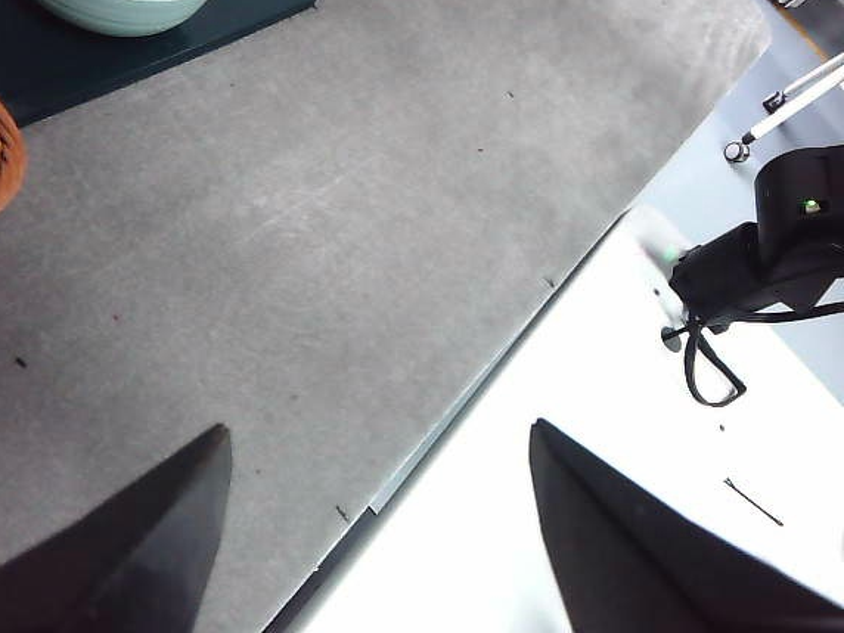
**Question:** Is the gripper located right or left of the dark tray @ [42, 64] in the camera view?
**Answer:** right

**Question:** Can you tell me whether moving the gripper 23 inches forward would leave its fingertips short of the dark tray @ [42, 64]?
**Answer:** No.

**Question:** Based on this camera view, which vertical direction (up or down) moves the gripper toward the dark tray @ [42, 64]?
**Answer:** up

